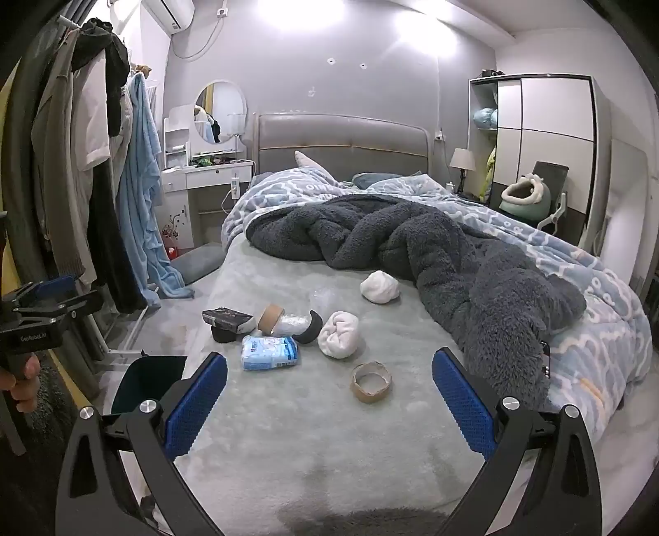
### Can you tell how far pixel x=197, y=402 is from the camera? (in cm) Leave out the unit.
7.7

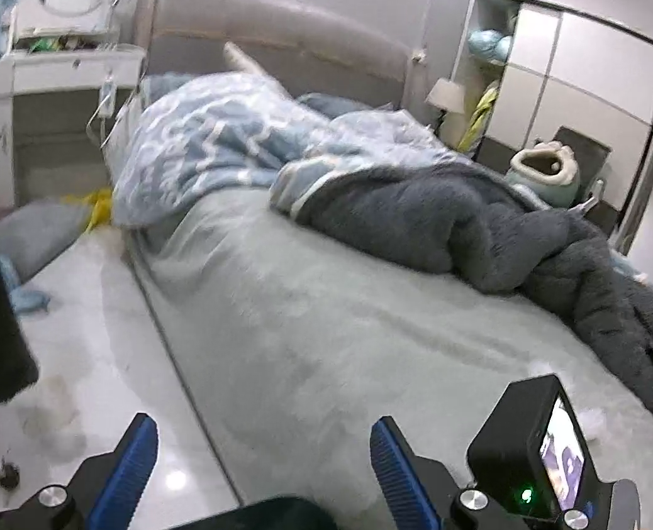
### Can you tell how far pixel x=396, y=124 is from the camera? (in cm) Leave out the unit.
182.7

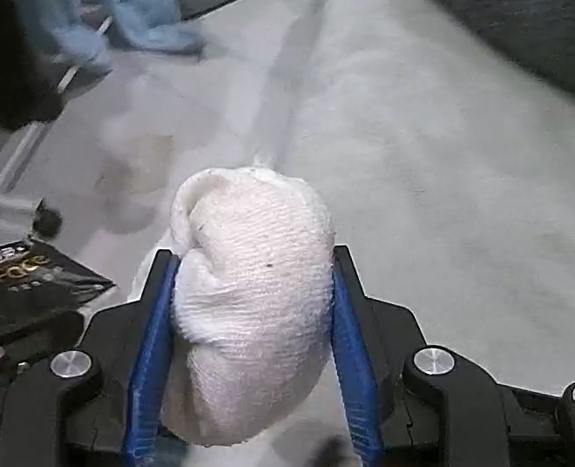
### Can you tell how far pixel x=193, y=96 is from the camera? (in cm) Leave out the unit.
103.9

